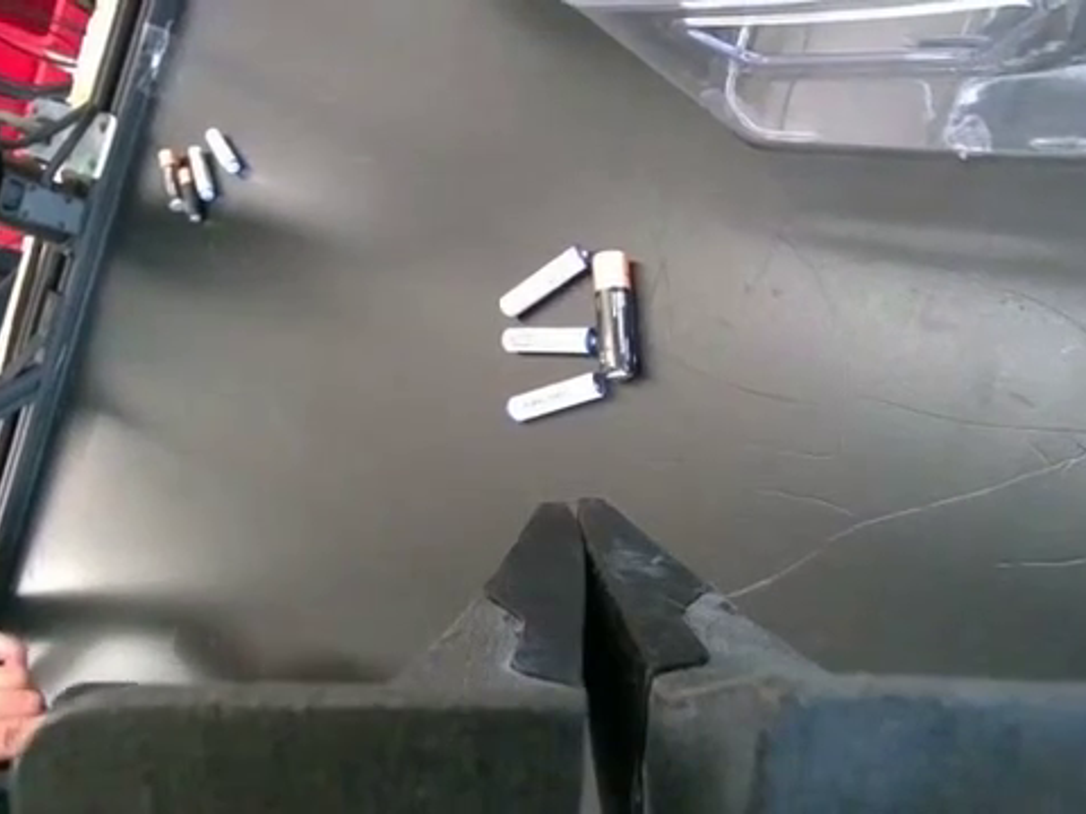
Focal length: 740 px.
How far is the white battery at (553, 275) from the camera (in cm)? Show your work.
Real span: about 4.4 cm
Edges: (502, 312), (585, 253)
Apparent span = sqrt((585 - 502)^2 + (312 - 253)^2) = 102 px
Depth = focal length * real span / apparent span = 740 * 4.4 / 102 = 31.9 cm
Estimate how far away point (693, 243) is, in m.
0.277
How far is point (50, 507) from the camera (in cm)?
58.1
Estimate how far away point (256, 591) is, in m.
0.405
